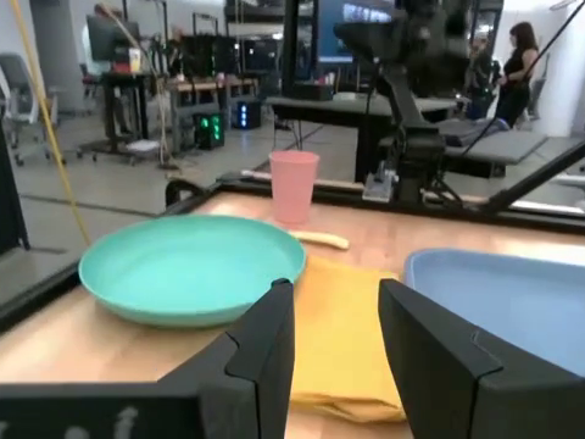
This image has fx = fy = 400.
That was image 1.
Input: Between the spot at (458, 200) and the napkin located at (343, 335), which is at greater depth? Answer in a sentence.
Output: It's the spot at (458, 200).
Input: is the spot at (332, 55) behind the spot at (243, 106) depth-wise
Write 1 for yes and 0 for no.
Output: 0
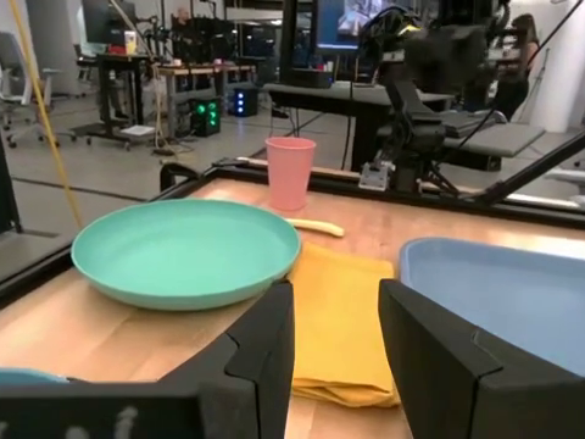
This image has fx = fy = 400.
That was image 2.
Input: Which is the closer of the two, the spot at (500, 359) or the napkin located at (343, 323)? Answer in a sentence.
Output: That would be the spot at (500, 359).
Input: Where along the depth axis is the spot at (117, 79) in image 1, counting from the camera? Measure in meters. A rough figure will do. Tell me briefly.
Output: Around 4.0 metres.
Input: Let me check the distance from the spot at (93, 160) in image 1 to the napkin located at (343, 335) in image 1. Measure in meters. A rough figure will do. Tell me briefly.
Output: Straight line: 4.6 metres.
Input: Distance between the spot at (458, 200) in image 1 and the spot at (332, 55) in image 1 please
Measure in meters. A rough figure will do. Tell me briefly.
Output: Straight line: 0.7 metres.
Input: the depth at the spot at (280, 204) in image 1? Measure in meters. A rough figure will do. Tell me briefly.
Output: 0.7 metres, roughly.
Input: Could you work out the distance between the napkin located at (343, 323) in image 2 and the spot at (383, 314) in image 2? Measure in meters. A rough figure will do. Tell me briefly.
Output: Approximately 0.3 metres.
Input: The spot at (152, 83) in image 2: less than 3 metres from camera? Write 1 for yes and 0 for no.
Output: 0
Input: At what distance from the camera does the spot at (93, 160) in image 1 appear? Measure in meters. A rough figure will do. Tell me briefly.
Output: Roughly 4.3 metres.
